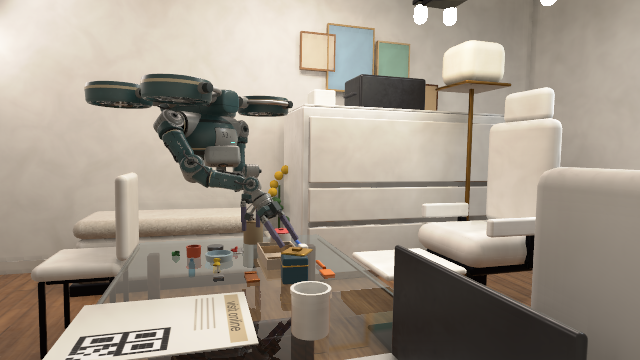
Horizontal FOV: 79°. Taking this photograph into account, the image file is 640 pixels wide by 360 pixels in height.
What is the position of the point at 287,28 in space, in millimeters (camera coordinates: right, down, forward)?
(-363, -1693, 4318)

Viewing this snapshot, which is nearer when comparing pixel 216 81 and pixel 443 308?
pixel 443 308

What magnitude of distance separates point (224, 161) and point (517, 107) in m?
2.548

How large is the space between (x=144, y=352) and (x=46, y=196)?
12.204 feet

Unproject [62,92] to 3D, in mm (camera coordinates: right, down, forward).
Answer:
(-2492, -847, 3739)

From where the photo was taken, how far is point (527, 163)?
9.602 ft

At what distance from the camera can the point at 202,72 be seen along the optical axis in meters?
4.093

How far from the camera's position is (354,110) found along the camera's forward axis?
3606mm

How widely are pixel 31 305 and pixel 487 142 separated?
4297 mm

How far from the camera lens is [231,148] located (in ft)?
5.178

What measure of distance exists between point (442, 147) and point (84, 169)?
3566 mm

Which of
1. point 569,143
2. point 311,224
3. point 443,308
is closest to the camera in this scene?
point 443,308

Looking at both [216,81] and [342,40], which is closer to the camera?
[216,81]

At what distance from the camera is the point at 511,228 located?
8.432 feet

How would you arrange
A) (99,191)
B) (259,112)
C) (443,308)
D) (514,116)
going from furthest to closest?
(99,191) > (514,116) > (259,112) > (443,308)

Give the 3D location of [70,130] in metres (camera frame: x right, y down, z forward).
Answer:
(-2.441, -0.484, 3.780)

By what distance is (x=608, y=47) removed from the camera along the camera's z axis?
14.036 ft

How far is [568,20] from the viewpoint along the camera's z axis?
4745 millimetres

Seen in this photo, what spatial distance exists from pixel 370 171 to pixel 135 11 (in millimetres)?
2836

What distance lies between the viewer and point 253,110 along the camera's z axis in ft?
5.586

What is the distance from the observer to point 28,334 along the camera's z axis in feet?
8.203

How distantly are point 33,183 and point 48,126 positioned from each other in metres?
0.568

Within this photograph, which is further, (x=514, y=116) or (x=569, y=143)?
(x=569, y=143)
